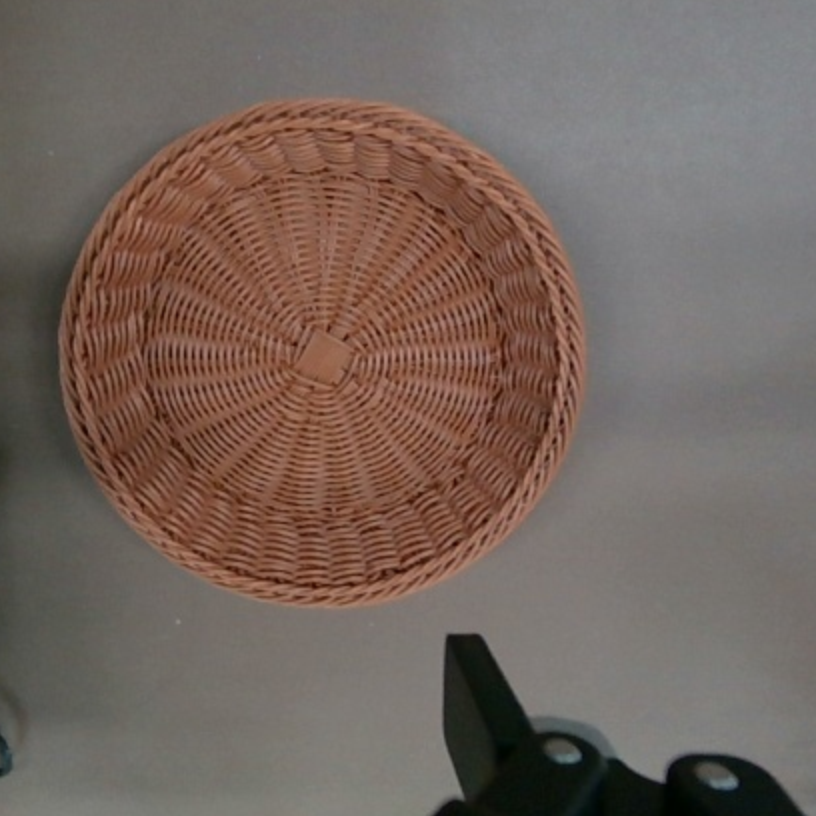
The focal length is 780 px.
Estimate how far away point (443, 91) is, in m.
0.449
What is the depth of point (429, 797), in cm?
58.1
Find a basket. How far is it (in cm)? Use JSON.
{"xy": [323, 353], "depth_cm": 47.7}
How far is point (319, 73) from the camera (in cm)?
44.5
